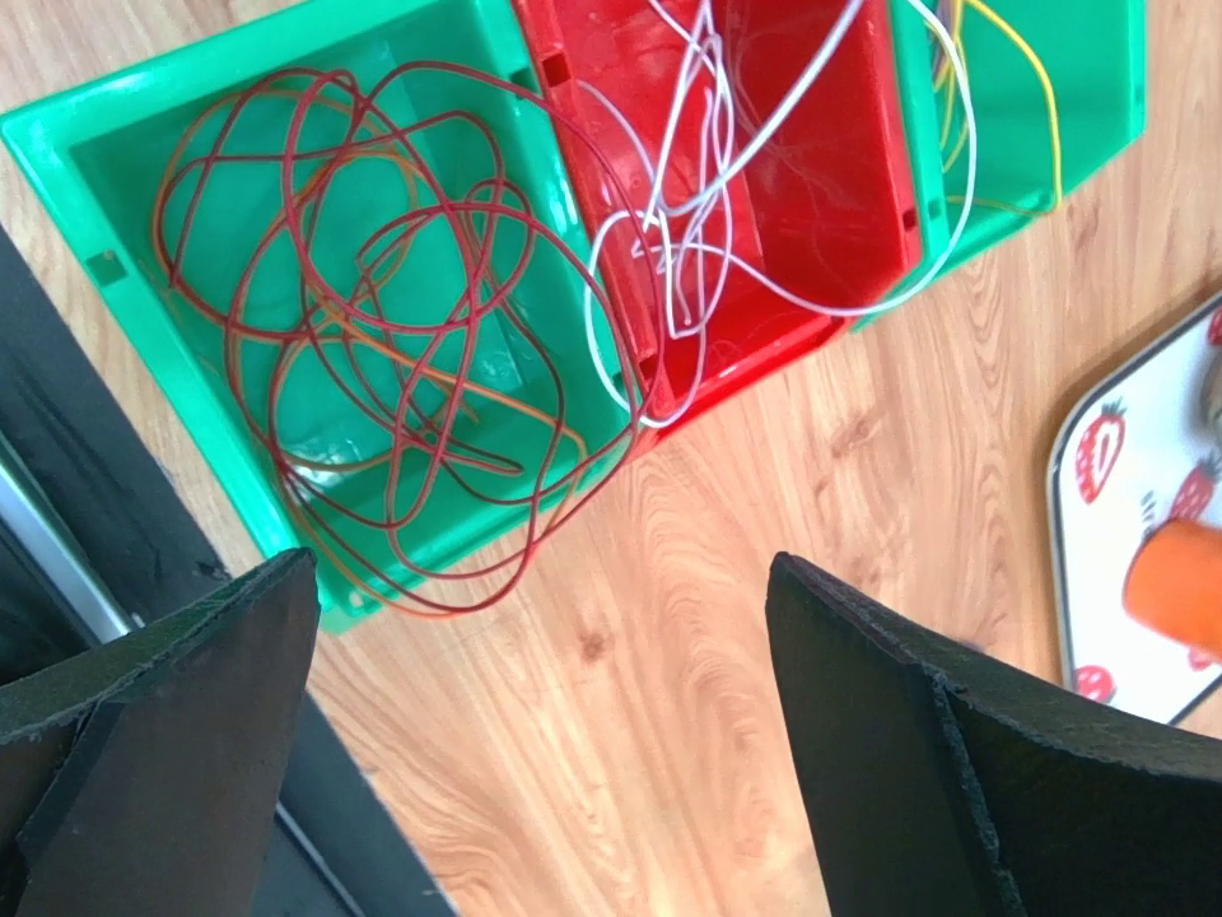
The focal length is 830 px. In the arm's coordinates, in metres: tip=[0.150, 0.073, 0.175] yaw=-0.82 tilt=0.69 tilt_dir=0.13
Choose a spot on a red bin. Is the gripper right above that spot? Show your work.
Red bin: at (830, 172)
Where the gripper would land: (355, 395)
Error right in the image: about 0.172 m
Error up in the image: about 0.071 m
Image right, in the arm's axes = (cos(yaw), sin(yaw)) = (cos(-0.82), sin(-0.82)) = (0.682, -0.731)
Image up, in the arm's axes = (-sin(yaw), cos(yaw)) = (0.731, 0.682)
Move = error right * image right + error up * image up = 0.172 * (0.682, -0.731) + 0.071 * (0.731, 0.682) = (0.169, -0.077) m
Target = tip + move = (0.150, 0.073) + (0.169, -0.077) = (0.319, -0.004) m
Length of the move = sqrt(0.169^2 + (-0.077)^2) = 0.186 m
Lined up (within 0.02 m)? 0.186 >= 0.02, so no
